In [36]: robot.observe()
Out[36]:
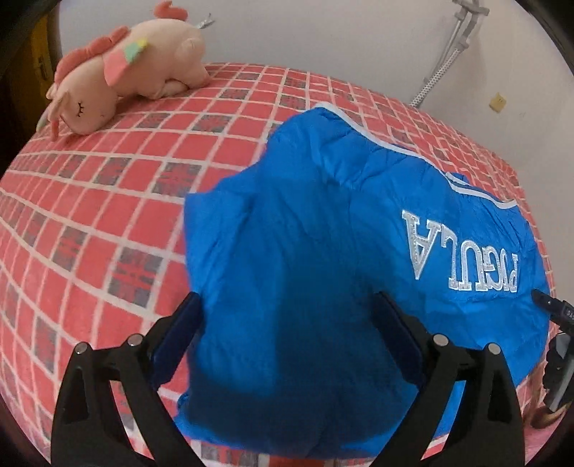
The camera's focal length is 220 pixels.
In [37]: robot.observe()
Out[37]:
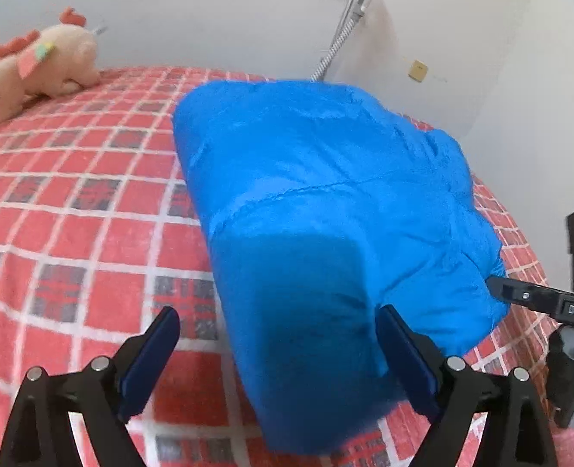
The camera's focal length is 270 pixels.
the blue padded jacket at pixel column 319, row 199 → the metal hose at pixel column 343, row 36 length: 84.4 centimetres.
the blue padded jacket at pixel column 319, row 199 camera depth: 12.4 centimetres.
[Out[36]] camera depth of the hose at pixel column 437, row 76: 44.7 centimetres.
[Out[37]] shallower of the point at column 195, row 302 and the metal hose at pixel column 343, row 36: The point at column 195, row 302.
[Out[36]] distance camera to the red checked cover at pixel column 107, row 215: 15.6 centimetres.
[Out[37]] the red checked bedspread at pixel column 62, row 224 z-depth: 15.4 centimetres.
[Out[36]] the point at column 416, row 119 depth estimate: 37.9 centimetres.
